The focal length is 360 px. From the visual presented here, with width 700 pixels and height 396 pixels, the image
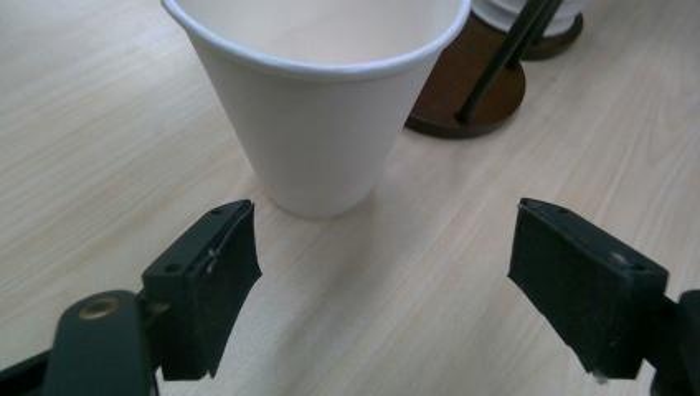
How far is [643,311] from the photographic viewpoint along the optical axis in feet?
0.201

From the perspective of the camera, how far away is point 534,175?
21.1 cm

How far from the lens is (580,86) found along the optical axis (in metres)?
0.253

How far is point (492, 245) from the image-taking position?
186 millimetres

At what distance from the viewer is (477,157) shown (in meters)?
0.213

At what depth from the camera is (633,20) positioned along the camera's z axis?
300 millimetres

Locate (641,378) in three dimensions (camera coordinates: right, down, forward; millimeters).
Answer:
(132, 82, 162)

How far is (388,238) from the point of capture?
0.182m

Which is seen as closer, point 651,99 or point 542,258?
point 542,258

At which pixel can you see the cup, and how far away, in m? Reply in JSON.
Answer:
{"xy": [322, 106], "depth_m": 0.100}

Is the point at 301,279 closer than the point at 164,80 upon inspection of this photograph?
Yes

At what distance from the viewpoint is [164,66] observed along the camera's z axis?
221mm

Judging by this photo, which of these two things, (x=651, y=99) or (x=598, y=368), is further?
(x=651, y=99)

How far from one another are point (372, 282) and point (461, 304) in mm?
44

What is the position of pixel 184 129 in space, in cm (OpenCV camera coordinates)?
(-9.4, -3.9, 20.1)

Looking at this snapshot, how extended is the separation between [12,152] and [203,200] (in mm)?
103

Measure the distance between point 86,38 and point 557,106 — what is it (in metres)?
0.310

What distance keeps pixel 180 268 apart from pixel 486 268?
6.01 inches
